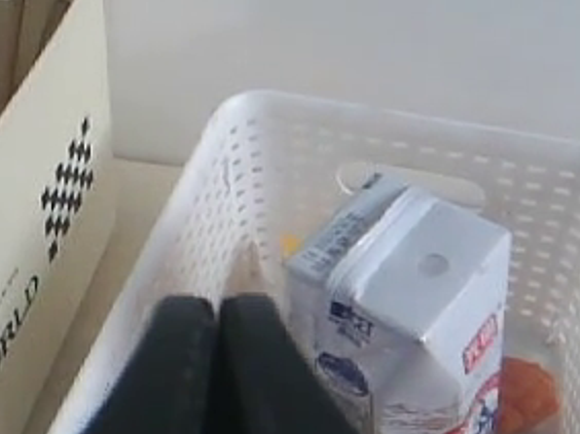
farther item, the point at (451, 7) vs the point at (56, 87) = point at (451, 7)
farther item, the point at (173, 239) vs the point at (276, 204) = point at (276, 204)
3D distance between the point at (276, 204) and the point at (451, 7) (centimeters) = 10.2
estimated depth of the point at (254, 38) (centimeters) = 41.8
distance between the point at (560, 9) and the point at (103, 231) (centimeters) = 20.1
range to the point at (103, 231) (centimeters) = 42.2
estimated depth of the point at (560, 9) (centimeters) = 38.0
